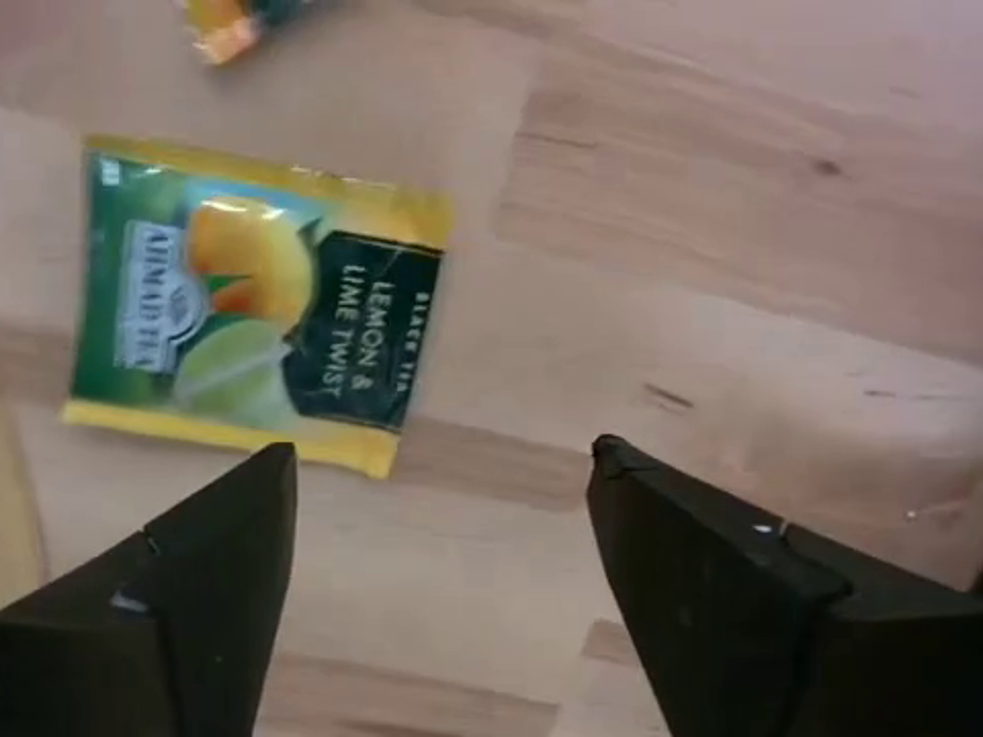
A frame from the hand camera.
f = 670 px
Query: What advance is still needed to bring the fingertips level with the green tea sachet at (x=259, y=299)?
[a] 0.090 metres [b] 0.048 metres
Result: b
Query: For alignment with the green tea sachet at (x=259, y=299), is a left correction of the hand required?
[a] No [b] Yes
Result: b
